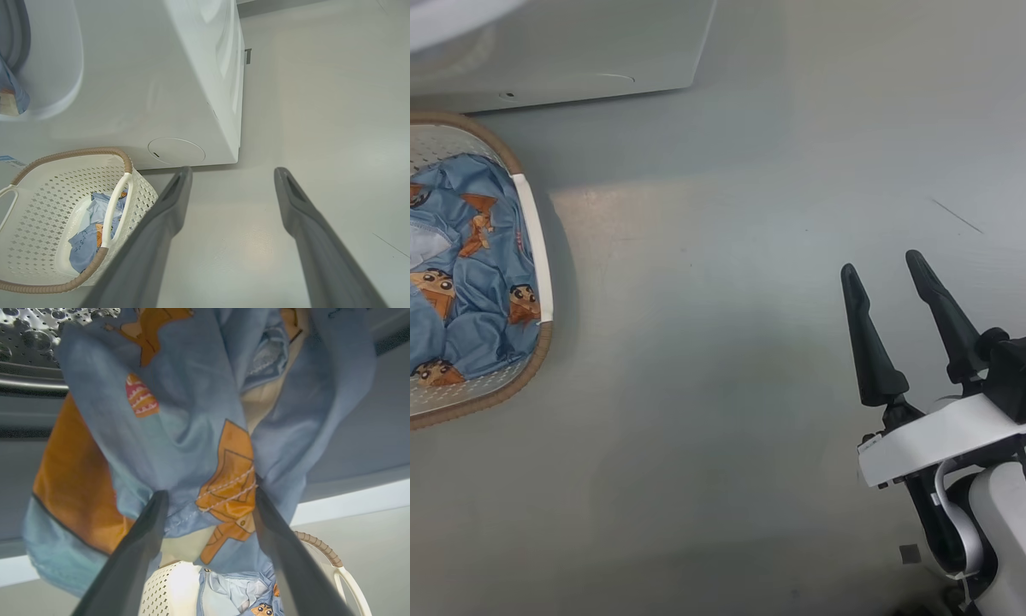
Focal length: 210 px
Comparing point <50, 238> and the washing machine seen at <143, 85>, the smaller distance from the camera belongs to the washing machine seen at <143, 85>.
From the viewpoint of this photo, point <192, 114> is 31 cm away.
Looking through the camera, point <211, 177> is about 45 cm away.
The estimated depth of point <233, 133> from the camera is 40 cm.
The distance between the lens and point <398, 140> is 36 cm.
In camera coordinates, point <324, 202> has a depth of 35 cm.
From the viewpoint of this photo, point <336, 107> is 45 cm away.
